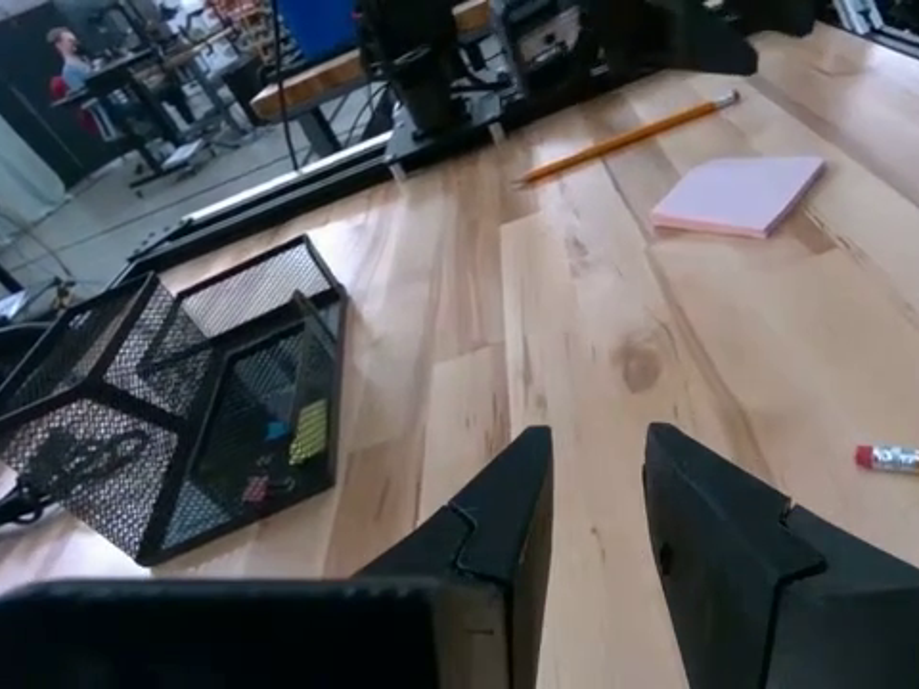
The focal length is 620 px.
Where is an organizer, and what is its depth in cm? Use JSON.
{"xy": [157, 418], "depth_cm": 29.5}
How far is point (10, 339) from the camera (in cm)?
54.3
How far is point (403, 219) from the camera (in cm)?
54.1
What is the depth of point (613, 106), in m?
0.572
